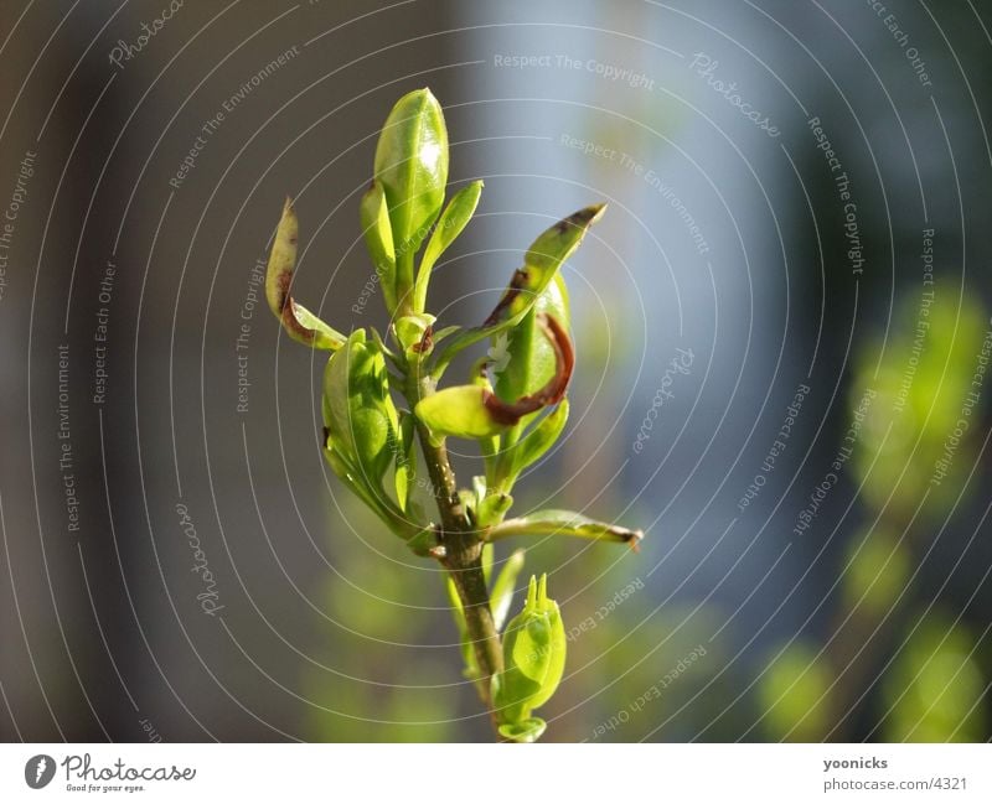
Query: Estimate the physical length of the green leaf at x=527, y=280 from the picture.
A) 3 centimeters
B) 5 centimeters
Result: A)
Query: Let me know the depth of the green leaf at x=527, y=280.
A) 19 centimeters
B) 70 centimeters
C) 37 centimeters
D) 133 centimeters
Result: A)
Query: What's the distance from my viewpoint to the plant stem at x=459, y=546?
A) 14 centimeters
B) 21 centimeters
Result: B)
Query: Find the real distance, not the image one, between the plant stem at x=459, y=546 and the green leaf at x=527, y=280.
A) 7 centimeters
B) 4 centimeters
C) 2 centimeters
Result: B)
